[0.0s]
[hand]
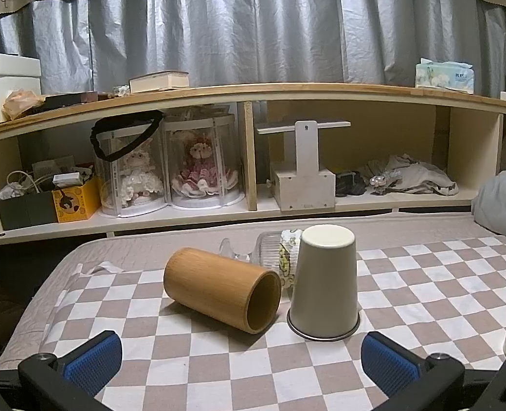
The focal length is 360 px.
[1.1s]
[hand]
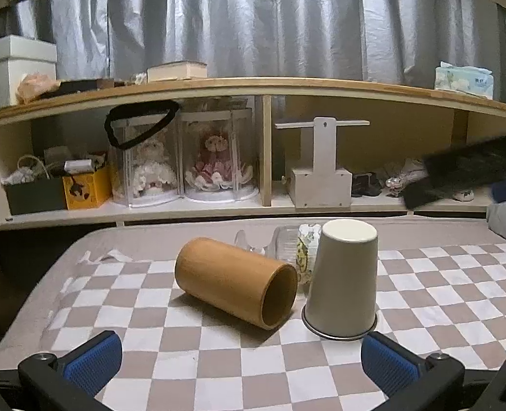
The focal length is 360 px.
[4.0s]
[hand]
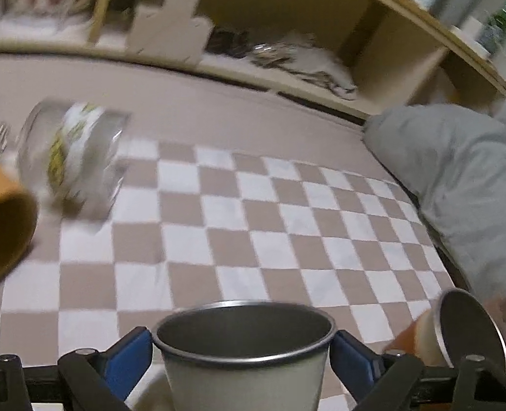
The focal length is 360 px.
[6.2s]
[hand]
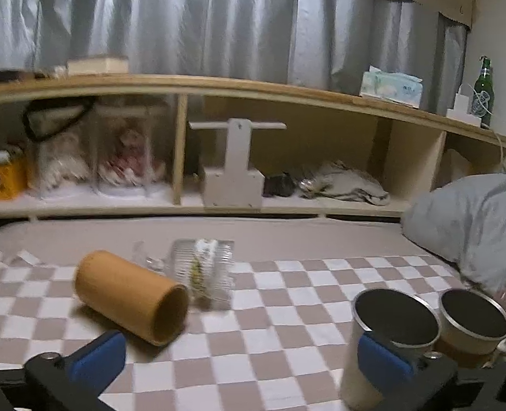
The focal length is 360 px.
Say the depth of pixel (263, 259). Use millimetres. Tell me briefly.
632 mm from the camera.
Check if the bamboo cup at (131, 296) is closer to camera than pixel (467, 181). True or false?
true
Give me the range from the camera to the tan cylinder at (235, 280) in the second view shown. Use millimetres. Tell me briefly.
346 mm or so.
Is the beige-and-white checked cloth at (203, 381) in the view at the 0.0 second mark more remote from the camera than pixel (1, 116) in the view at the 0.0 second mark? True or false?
false
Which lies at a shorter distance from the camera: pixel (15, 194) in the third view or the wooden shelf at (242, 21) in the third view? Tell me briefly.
The closer one is pixel (15, 194) in the third view.
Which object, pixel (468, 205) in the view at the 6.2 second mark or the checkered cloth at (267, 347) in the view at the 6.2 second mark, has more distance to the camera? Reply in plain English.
Pixel (468, 205) in the view at the 6.2 second mark, by depth.
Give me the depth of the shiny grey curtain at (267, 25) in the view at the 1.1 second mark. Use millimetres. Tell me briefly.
Close to 984 mm.
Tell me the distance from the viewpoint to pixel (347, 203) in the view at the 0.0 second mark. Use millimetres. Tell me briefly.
842 mm, roughly.
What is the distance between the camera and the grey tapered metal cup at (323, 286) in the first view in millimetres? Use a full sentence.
The camera is 348 mm from the grey tapered metal cup at (323, 286) in the first view.
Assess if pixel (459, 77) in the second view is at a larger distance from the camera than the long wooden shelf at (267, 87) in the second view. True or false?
true
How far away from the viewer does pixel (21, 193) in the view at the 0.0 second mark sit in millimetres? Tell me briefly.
Roughly 806 mm.
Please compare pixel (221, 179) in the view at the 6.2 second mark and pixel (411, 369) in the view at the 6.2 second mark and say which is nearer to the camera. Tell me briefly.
That's pixel (411, 369) in the view at the 6.2 second mark.
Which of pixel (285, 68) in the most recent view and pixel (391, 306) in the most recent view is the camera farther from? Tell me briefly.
pixel (285, 68) in the most recent view
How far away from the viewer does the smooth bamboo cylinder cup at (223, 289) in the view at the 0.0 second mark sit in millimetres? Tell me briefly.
Around 358 mm.
